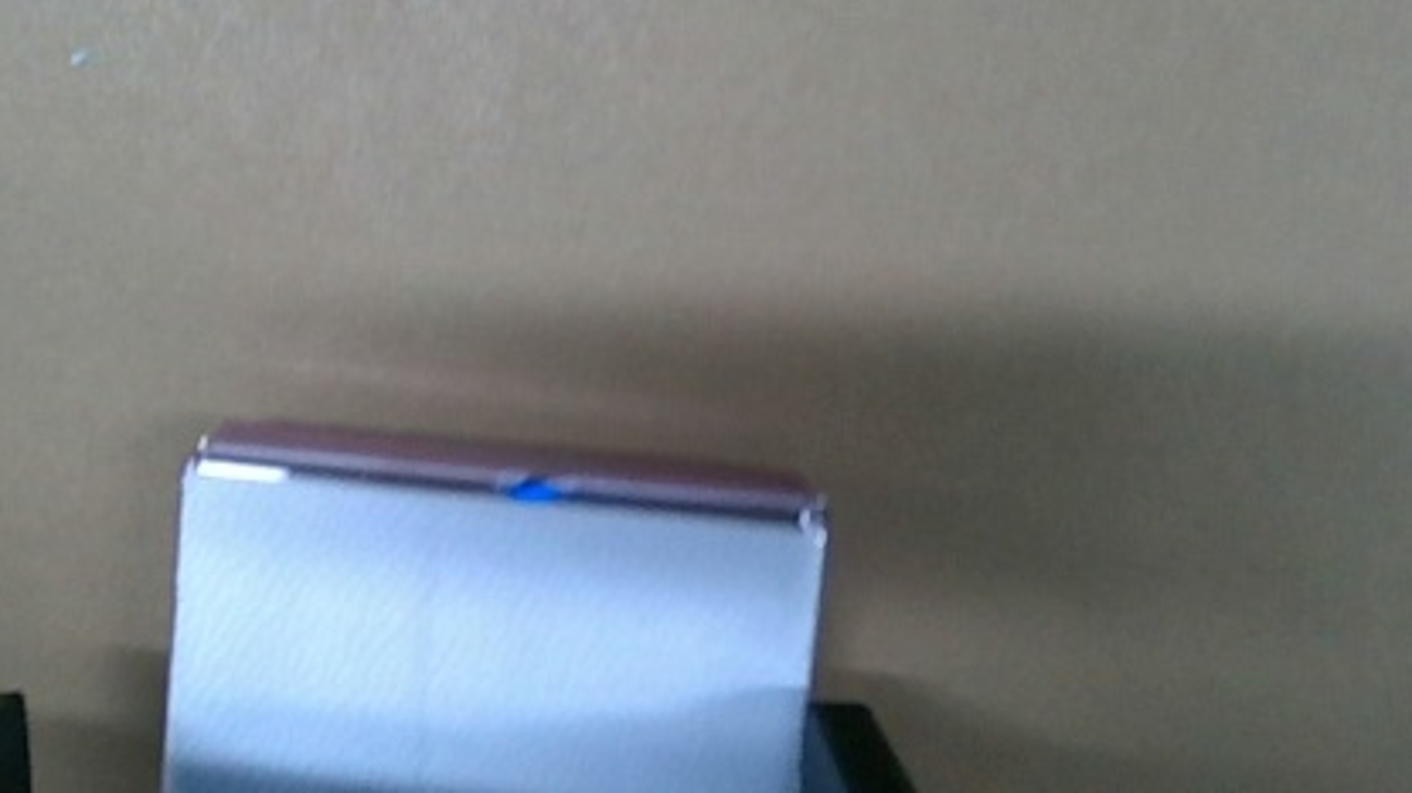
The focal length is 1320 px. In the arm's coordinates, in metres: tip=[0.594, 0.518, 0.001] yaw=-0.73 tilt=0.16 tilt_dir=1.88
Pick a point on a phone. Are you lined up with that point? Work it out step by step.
Phone: pixel (495, 743)
Where the gripper would land: (428, 733)
Offset right in the picture ≈ 0.010 m
Offset up in the picture ≈ 0.002 m
Picture right, in the arm's axes = (cos(yaw), sin(yaw)) = (cos(-0.73), sin(-0.73)) = (0.745, -0.667)
Picture up, in the arm's axes = (-sin(yaw), cos(yaw)) = (0.667, 0.745)
Move = offset right × picture right + offset up × picture up = 0.010 × (0.745, -0.667) + 0.002 × (0.667, 0.745) = (0.009, -0.005) m
Target = tip + move = (0.594, 0.518) + (0.009, -0.005) = (0.603, 0.513) m
Length of the move = √(0.009² + (-0.005)²) = 0.010 m
Lined up (within 0.02 m)? 0.010 < 0.02, so yes
